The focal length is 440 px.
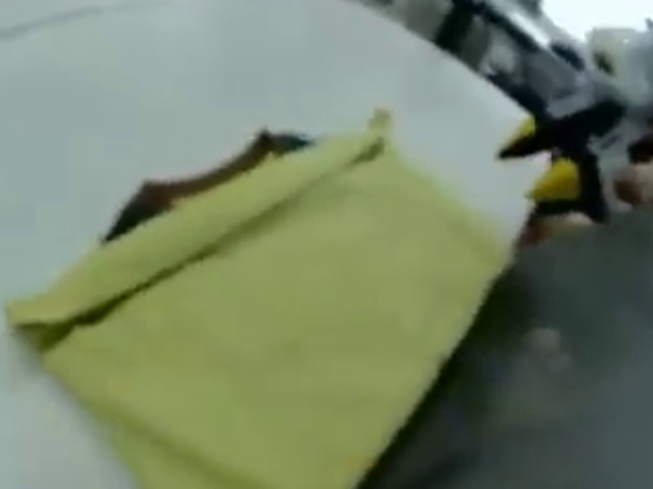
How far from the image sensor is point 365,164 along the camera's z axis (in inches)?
15.39

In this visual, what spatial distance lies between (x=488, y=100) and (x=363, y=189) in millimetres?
495

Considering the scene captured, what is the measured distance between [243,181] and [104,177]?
9.6cm

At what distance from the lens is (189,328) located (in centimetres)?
22.0

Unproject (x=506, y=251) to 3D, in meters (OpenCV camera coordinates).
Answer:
(0.167, 0.000, 0.384)

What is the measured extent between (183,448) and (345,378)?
0.099 meters

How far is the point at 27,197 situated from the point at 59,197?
0.85 inches

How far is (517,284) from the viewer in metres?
0.382

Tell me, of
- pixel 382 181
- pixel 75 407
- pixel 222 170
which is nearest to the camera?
pixel 75 407

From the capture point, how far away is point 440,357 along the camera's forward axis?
0.274 metres

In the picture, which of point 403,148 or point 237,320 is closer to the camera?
point 237,320

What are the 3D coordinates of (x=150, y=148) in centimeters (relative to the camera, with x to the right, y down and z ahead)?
(-12.8, -7.7, 30.9)

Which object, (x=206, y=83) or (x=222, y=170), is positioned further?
(x=206, y=83)

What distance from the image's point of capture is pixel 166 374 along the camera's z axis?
198 millimetres

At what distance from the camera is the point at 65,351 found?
0.181m

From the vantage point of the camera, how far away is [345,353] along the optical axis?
24.9 cm

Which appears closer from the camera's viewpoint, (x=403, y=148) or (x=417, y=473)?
(x=417, y=473)

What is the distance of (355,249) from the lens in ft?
1.018

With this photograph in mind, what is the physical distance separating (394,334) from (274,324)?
8.1 centimetres

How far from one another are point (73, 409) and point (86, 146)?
8.00 inches

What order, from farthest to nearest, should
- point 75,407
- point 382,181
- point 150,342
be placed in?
point 382,181 > point 150,342 > point 75,407

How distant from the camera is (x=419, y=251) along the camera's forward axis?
341 millimetres

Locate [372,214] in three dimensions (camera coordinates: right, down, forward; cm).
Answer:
(3.6, -2.4, 34.5)
